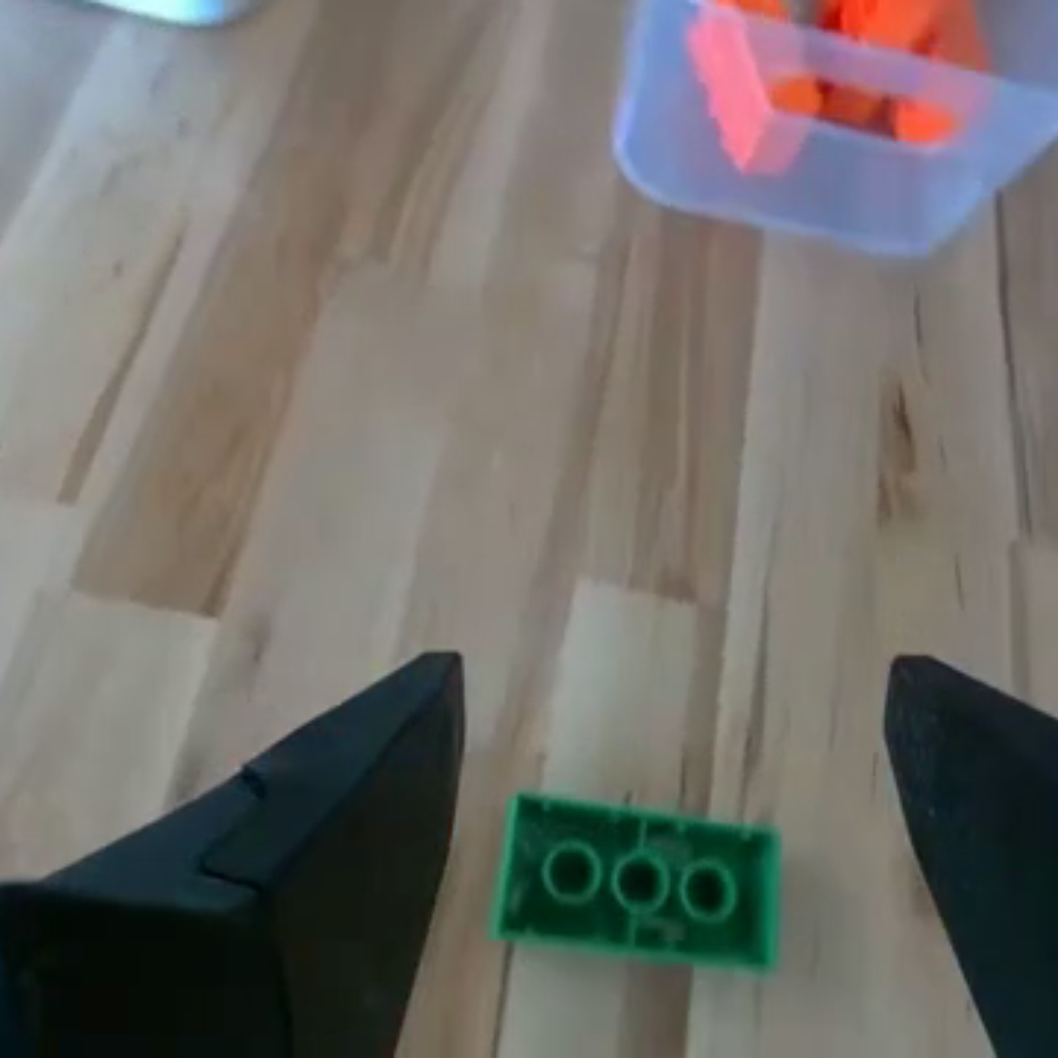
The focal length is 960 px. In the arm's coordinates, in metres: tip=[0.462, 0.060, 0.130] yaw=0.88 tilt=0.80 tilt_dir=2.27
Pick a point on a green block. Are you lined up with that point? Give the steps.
Green block: pixel (639, 880)
Where the gripper would land, going straight down: (557, 840)
Error right in the picture: about 0.019 m
Error up in the picture: about -0.008 m
Picture right, in the arm's axes = (cos(yaw), sin(yaw)) = (cos(0.88), sin(0.88)) = (0.637, 0.771)
Picture up, in the arm's axes = (-sin(yaw), cos(yaw)) = (-0.771, 0.637)
Move = error right * picture right + error up * picture up = 0.019 * (0.637, 0.771) + (-0.008) * (-0.771, 0.637) = (0.018, 0.010) m
Target = tip + move = (0.462, 0.060) + (0.018, 0.010) = (0.480, 0.070) m
Distance to move = sqrt(0.018^2 + 0.010^2) = 0.021 m
Lined up (within 0.02 m)? 0.021 >= 0.02, so no
